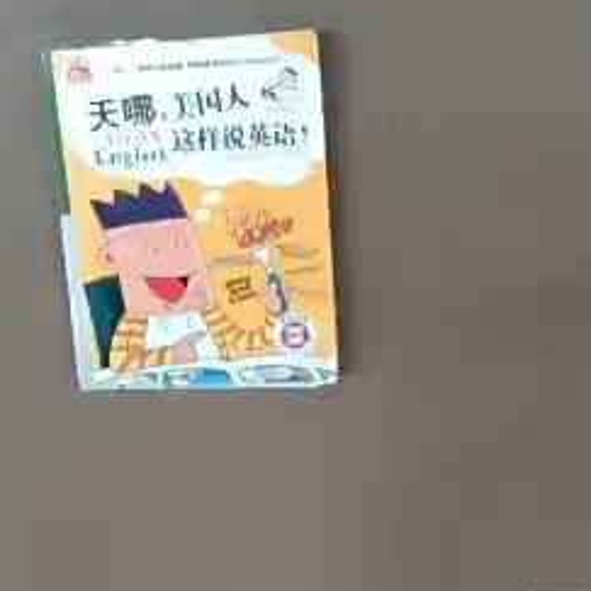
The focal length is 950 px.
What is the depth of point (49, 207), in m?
0.666
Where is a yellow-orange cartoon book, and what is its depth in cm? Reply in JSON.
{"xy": [193, 139], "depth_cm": 61.8}
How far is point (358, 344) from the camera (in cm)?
67.1
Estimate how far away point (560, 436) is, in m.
0.676
